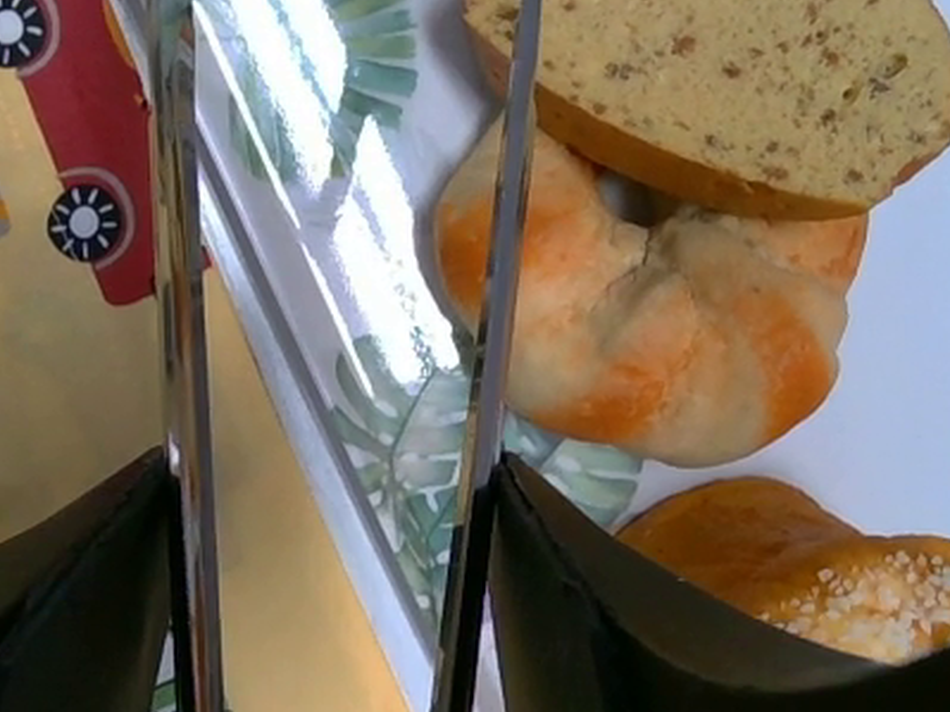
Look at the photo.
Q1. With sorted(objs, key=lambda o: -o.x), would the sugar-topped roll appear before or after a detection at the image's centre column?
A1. before

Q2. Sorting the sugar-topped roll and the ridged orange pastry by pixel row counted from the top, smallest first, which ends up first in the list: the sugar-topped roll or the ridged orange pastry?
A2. the ridged orange pastry

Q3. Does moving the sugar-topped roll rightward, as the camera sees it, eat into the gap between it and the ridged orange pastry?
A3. no

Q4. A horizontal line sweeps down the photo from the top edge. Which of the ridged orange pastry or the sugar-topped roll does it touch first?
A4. the ridged orange pastry

